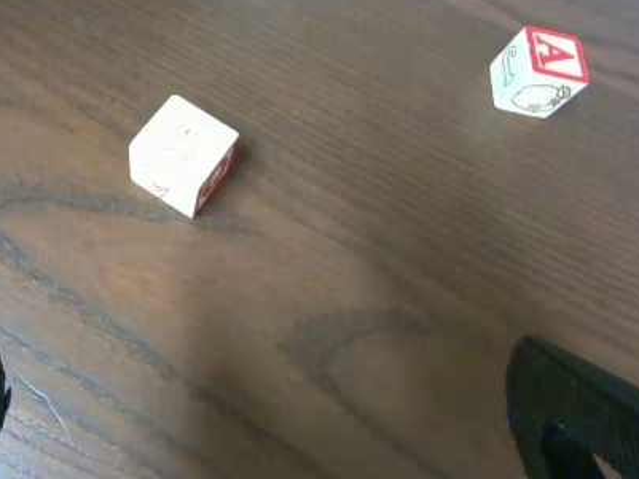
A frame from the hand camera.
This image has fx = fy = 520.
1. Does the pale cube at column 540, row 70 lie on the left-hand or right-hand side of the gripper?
right
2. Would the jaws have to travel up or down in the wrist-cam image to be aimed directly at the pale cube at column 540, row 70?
up
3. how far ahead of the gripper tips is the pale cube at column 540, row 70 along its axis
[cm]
17.0
